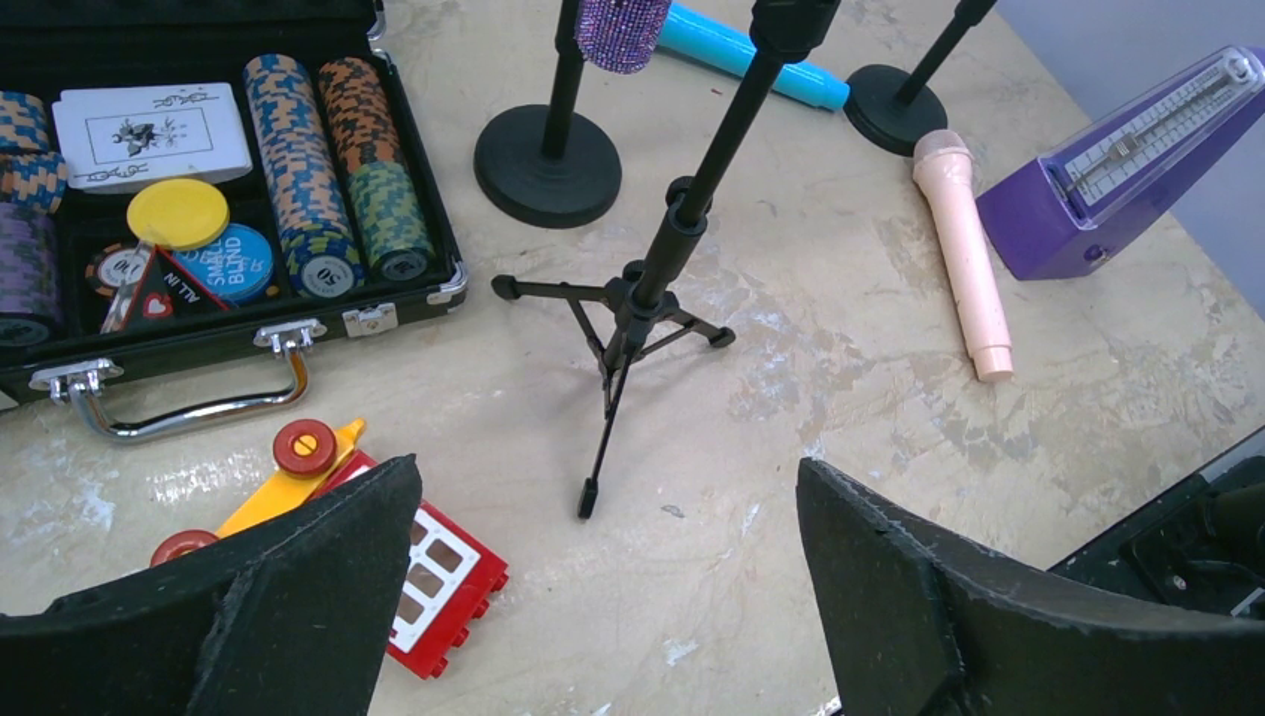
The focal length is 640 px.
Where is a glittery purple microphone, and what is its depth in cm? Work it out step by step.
Position in the image: (612, 36)
Edge pixels: (576, 37), (658, 37)
Apparent size = 658 - 576 = 82 px
Real size: about 3.7 cm
Depth = focal length * real size / apparent size = 640 * 3.7 / 82 = 28.9 cm
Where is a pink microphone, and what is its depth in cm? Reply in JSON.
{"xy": [942, 155], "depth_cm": 55.4}
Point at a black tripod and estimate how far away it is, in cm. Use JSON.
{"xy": [639, 312], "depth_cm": 33.4}
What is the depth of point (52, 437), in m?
0.325
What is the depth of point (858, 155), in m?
0.589
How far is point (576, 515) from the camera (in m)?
0.377
